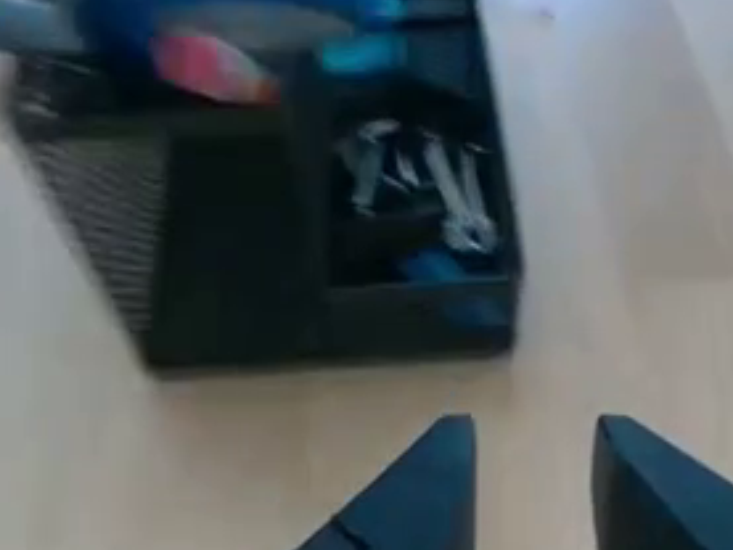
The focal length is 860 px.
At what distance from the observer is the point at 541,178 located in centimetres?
27.3

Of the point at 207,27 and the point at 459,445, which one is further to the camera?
the point at 207,27

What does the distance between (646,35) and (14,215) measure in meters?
0.227

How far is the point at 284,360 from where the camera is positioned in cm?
23.0

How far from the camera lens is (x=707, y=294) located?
23.8cm

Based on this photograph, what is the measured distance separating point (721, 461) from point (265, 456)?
116 millimetres

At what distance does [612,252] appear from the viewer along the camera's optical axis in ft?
0.829

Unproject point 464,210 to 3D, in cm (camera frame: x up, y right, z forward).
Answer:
(1.8, 2.8, 24.0)

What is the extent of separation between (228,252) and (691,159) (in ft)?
0.521

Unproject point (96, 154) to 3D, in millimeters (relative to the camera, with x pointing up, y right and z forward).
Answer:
(23, -51, 171)

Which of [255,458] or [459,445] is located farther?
[255,458]

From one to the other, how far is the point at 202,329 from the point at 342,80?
0.096 metres

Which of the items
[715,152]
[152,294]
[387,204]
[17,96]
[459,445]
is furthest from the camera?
[715,152]

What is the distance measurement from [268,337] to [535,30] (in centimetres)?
16.7

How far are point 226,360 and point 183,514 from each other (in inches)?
1.59

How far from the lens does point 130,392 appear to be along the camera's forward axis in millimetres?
238

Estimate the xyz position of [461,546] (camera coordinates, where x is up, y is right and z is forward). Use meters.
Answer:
(-0.025, 0.009, 0.076)

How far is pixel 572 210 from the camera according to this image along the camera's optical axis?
26.5cm

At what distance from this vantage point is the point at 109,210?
7.27 inches

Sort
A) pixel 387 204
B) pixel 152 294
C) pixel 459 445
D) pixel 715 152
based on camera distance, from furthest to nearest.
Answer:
pixel 715 152 > pixel 387 204 > pixel 152 294 > pixel 459 445

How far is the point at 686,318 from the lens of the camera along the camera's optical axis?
234mm

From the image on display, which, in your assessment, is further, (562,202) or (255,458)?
(562,202)

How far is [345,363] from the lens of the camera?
232 millimetres
